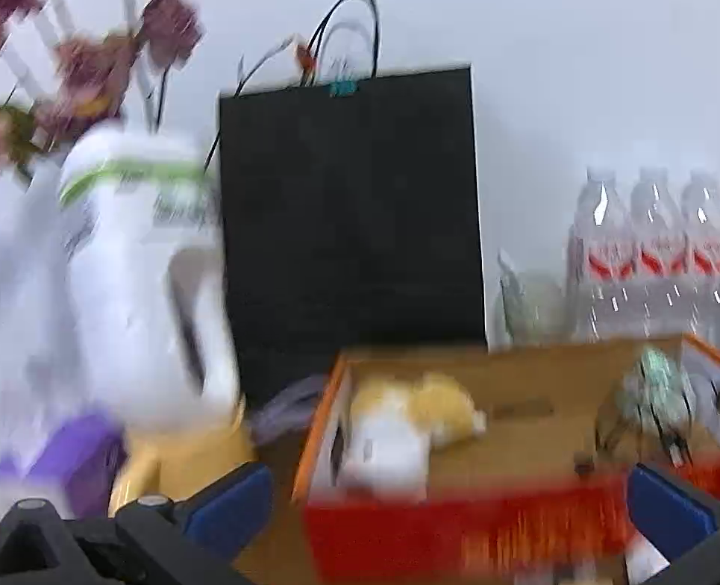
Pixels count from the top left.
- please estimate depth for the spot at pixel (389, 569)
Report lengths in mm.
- About 286 mm
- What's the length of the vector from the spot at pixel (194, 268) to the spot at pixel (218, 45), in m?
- About 0.341 m
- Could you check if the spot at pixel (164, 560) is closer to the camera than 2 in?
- No
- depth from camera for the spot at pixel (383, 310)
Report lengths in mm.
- About 528 mm
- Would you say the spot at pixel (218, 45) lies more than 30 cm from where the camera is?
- Yes
